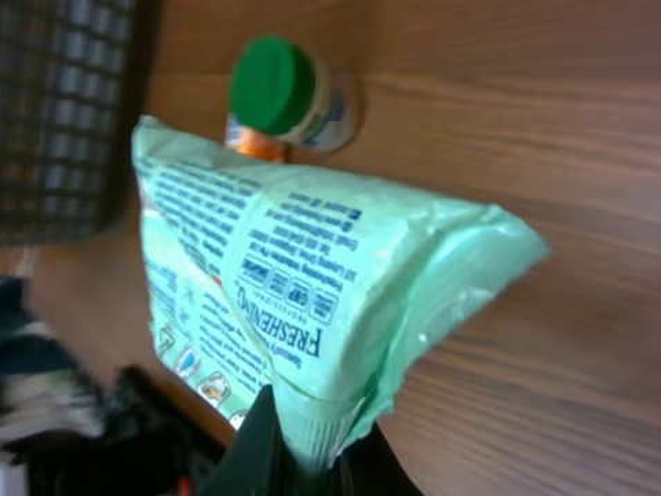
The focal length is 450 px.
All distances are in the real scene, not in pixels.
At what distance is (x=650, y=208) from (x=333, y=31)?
26.9cm

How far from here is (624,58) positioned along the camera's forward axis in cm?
24.8

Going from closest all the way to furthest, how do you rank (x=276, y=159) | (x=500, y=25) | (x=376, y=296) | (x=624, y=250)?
(x=376, y=296) → (x=624, y=250) → (x=500, y=25) → (x=276, y=159)

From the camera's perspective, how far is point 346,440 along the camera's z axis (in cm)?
7.3

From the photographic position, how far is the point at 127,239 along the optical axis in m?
0.575

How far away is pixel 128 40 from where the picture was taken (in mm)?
512

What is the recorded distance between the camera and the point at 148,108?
55.2cm

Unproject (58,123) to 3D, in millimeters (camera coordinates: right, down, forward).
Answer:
(-297, -136, 475)

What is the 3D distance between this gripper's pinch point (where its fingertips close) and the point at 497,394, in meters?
0.226

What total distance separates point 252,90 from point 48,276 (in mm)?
623

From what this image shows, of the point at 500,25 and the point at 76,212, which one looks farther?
the point at 76,212

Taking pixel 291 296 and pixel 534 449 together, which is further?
pixel 534 449

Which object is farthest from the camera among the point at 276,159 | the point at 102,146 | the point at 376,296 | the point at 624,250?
the point at 102,146

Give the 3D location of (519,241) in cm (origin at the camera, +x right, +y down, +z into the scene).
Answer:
(3.1, -0.1, 7.3)

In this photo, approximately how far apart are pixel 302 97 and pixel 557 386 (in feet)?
0.779

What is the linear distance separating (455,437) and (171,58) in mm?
501

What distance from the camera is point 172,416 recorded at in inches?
18.31

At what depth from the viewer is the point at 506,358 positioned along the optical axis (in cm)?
28.2

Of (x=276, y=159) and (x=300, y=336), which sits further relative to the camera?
(x=276, y=159)

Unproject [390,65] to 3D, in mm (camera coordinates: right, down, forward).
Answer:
(45, -139, 339)

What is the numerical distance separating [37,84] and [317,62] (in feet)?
1.076

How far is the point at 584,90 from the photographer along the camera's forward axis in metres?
0.260

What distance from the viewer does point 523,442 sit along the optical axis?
27.3cm

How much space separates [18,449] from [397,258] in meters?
0.405

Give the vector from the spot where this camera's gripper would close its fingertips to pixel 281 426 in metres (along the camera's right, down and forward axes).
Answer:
(-0.005, -0.004, -0.020)

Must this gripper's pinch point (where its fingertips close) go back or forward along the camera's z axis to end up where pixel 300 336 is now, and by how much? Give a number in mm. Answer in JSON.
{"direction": "back", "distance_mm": 22}

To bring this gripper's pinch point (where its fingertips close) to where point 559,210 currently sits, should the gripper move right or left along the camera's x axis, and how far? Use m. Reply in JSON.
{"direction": "right", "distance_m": 0.138}
